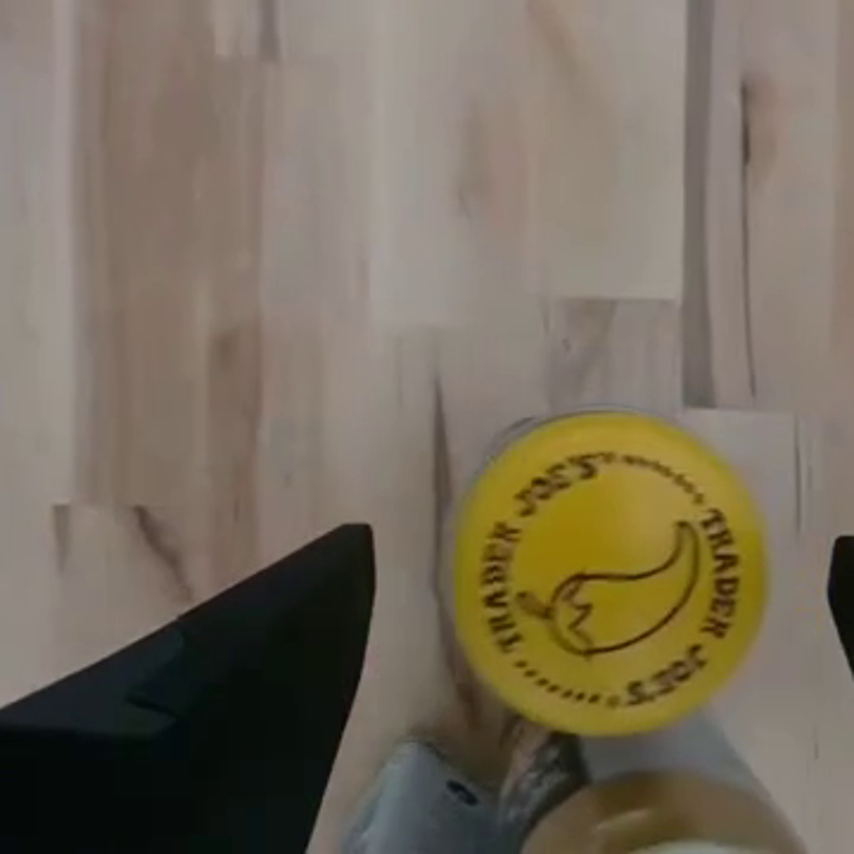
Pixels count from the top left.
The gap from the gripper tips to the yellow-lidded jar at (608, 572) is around 3 mm.
